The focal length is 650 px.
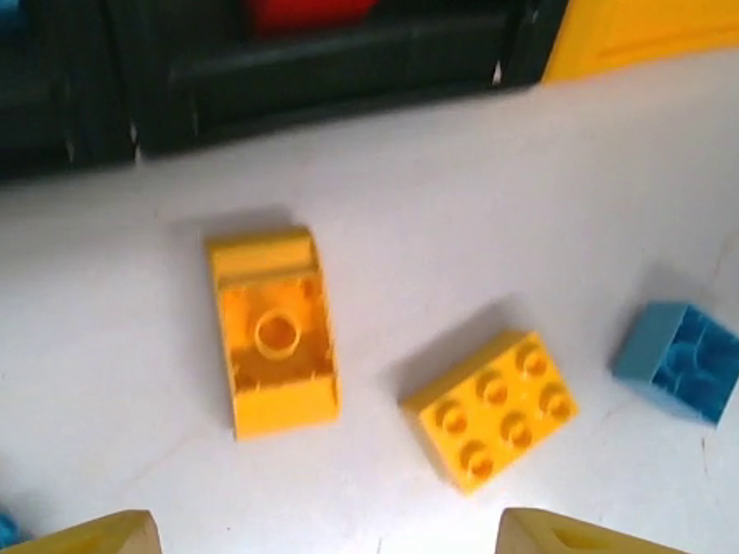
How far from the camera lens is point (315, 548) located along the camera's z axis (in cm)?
20.6

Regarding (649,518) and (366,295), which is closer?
(366,295)

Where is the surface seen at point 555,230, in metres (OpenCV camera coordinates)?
(0.066, -0.016, 0.237)

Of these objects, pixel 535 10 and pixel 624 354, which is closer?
pixel 535 10

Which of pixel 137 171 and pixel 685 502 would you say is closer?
pixel 137 171

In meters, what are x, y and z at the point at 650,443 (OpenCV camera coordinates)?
(0.104, 0.062, 0.246)

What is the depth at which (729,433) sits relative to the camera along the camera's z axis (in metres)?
0.257

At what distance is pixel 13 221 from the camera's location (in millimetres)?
183

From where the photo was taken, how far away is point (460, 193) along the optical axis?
226 mm

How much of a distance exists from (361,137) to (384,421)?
95 mm

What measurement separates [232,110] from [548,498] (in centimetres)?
17.0

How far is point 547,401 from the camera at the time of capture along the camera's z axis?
0.208 metres

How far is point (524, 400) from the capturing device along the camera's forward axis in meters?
0.209

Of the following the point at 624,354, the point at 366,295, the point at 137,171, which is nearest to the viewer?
the point at 137,171

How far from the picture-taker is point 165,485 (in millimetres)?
192

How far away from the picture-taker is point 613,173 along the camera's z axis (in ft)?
0.805

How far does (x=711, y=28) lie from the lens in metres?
0.219

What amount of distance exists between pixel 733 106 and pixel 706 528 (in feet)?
0.534

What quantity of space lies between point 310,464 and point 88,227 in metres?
0.101

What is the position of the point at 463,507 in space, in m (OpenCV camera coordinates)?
(0.032, 0.079, 0.222)

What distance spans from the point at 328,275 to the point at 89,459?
0.093 metres

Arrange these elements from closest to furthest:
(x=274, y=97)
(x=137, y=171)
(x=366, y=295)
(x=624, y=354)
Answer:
(x=274, y=97)
(x=137, y=171)
(x=366, y=295)
(x=624, y=354)

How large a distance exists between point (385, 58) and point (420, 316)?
0.085 meters
